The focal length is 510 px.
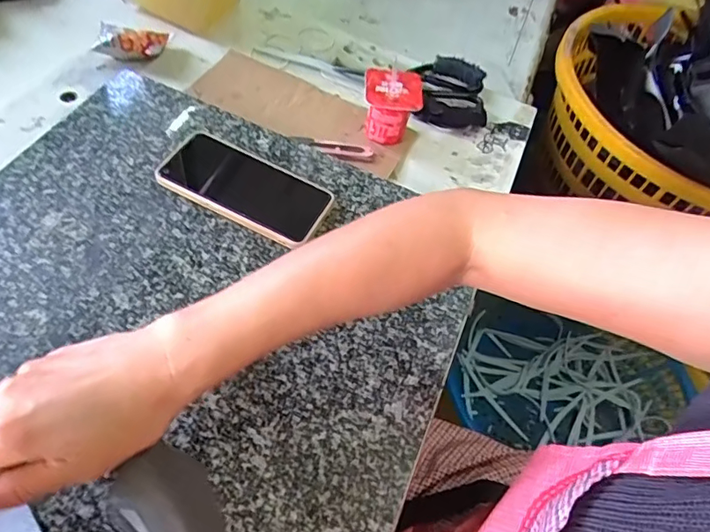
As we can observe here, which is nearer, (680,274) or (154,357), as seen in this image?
(680,274)

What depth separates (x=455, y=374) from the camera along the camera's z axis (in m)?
1.067

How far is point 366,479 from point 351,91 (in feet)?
1.490

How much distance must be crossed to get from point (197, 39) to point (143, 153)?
0.215 meters

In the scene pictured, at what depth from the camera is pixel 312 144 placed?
58.2cm

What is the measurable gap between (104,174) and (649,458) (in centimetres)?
49.8

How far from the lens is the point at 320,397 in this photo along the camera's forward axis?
41.0 centimetres

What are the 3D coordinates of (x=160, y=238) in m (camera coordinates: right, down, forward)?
(-0.178, -0.025, 0.469)

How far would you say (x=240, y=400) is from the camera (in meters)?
0.399

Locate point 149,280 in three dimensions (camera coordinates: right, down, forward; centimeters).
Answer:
(-17.8, 1.3, 44.3)

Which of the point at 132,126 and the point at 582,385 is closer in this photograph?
the point at 132,126

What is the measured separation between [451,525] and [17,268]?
0.450 m

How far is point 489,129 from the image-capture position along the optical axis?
634mm

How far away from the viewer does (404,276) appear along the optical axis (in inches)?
13.08

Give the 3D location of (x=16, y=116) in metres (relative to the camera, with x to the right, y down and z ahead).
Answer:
(-0.359, -0.158, 0.542)

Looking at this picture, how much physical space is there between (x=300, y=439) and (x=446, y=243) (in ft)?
0.620

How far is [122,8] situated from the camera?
666 millimetres

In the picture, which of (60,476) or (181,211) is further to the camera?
(181,211)

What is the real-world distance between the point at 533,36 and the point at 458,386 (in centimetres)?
66.4

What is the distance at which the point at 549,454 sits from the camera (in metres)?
0.374

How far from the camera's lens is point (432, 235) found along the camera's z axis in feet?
1.064

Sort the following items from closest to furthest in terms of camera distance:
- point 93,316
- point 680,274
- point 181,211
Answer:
point 680,274
point 93,316
point 181,211

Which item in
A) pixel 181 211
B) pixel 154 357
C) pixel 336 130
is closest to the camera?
pixel 154 357
